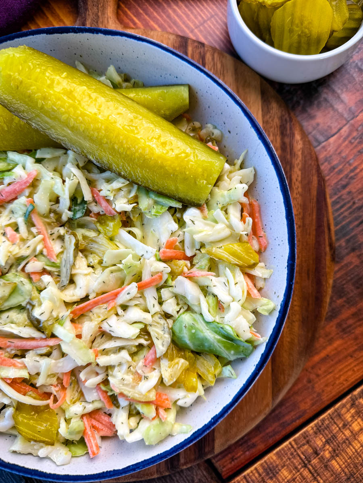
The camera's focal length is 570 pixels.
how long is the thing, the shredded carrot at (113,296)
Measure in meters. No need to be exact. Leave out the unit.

0.04

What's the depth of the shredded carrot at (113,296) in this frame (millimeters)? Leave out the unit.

264

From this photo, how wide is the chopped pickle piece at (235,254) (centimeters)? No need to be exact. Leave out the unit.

1

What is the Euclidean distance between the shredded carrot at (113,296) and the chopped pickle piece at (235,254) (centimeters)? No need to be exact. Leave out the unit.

6

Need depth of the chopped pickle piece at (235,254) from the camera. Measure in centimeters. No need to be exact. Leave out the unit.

26

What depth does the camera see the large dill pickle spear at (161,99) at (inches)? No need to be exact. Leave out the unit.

10

